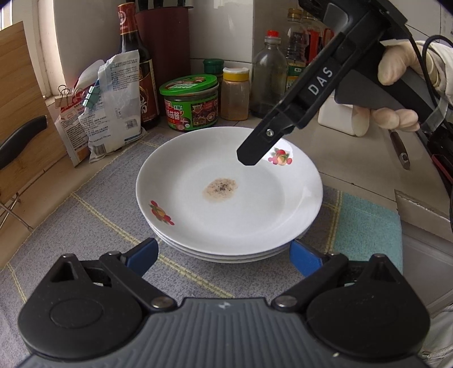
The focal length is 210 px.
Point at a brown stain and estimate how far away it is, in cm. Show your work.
Position in the image: (220, 189)
Edges: (203, 190), (235, 190)
Apparent size = 235 - 203 = 32 px
True size ≈ 3.5 cm
Depth = focal length * true size / apparent size = 210 * 3.5 / 32 = 23.0 cm
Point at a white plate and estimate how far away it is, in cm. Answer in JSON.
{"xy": [276, 202], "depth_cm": 21.9}
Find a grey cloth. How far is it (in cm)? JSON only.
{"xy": [99, 219], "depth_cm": 21.3}
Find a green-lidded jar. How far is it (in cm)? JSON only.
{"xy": [191, 97], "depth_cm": 30.6}
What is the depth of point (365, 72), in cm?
10.8
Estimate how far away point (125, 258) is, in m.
0.10
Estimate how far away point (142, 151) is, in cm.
30.7
